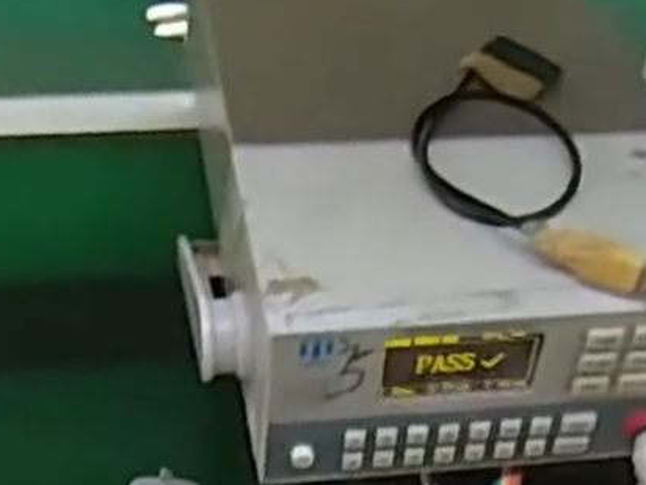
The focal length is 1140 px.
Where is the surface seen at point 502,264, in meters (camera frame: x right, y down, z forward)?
(0.070, 0.008, 0.452)

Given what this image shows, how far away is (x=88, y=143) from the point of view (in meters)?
0.932

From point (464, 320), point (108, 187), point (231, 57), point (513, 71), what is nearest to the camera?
point (464, 320)

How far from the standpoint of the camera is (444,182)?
49.1 cm

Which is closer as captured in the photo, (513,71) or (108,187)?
(513,71)

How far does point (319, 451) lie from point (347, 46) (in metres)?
0.289

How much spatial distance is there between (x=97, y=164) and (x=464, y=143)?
0.484 meters

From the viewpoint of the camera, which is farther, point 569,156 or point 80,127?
point 80,127

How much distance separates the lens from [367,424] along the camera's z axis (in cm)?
46.3

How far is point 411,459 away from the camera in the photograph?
1.568ft

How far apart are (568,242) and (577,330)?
0.112 ft

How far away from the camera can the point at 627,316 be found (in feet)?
1.470

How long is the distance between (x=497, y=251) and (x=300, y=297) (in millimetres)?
82

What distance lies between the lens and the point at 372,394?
1.473ft

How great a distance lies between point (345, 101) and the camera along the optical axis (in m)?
0.677

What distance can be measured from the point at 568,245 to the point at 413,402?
0.087m

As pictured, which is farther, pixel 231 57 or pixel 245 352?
pixel 231 57

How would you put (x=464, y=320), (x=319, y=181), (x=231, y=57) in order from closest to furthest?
(x=464, y=320)
(x=319, y=181)
(x=231, y=57)

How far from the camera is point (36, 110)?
90.6 centimetres

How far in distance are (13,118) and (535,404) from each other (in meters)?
0.563

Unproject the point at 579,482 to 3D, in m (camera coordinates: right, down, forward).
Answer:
(0.127, 0.120, 0.582)

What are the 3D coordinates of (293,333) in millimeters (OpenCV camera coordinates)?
(-11, 34, 422)

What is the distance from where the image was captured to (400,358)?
0.447 meters
